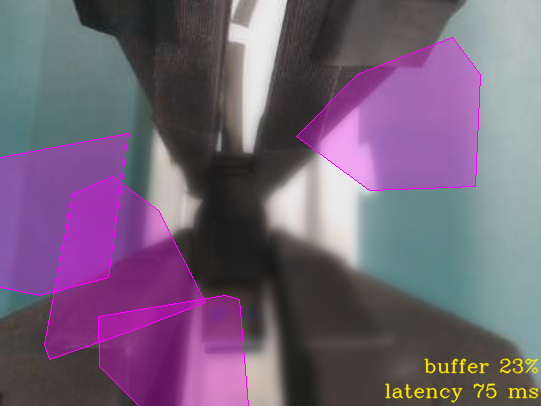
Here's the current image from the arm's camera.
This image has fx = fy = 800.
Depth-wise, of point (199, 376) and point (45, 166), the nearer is point (199, 376).
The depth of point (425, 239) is 25.2 cm.
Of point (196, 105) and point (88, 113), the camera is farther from point (88, 113).
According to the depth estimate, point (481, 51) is 27.2 cm from the camera.
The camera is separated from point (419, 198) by 25.6 cm.
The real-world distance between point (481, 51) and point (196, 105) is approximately 16.3 cm.
